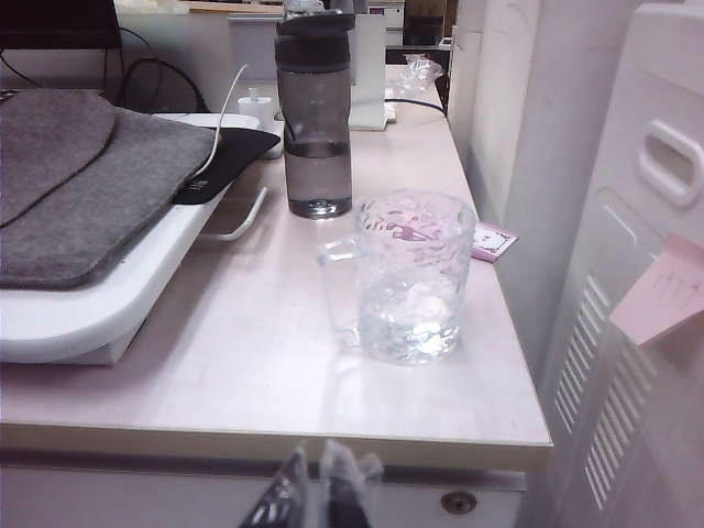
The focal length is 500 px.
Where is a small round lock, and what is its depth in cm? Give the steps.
Pixel: (459, 503)
Opposite edges: (440, 503), (476, 503)
Apparent size = 476 − 440 = 36 px
Real size ≈ 2.5 cm
Depth = focal length × real size / apparent size = 500 × 2.5 / 36 = 34.7 cm
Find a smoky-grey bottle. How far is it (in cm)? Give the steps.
Pixel: (317, 110)
Opposite edges: (283, 114), (349, 115)
Apparent size = √((349 − 283)² + (115 − 114)²) = 66 px
Real size ≈ 6.5 cm
Depth = focal length × real size / apparent size = 500 × 6.5 / 66 = 49.2 cm
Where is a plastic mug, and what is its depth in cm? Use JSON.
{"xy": [415, 275], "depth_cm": 30.0}
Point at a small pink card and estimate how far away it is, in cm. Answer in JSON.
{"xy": [493, 242], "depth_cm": 47.4}
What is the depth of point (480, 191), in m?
0.695
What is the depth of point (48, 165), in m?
0.448
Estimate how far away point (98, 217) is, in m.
0.369
